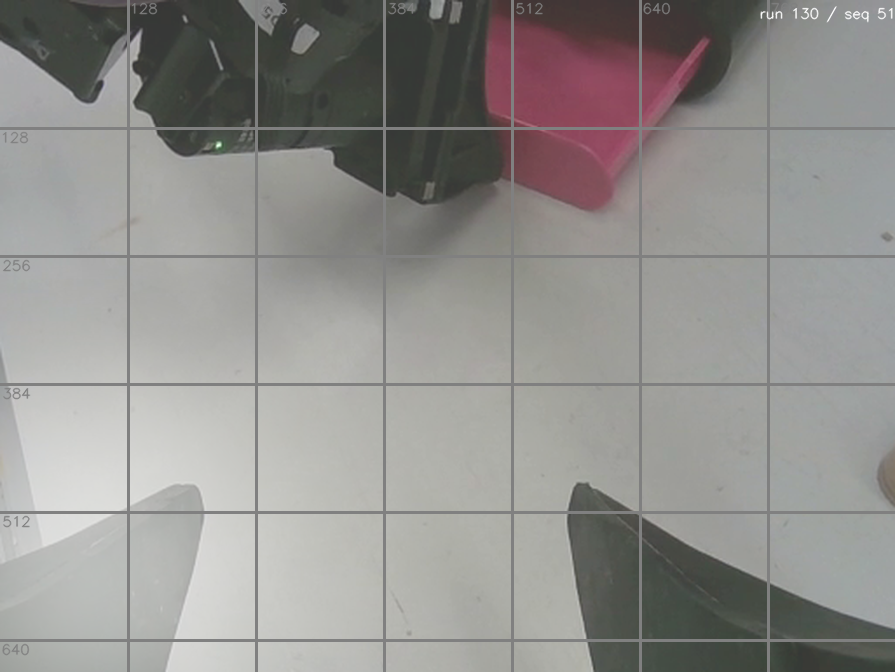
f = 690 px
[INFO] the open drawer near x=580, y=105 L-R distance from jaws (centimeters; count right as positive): 11.4
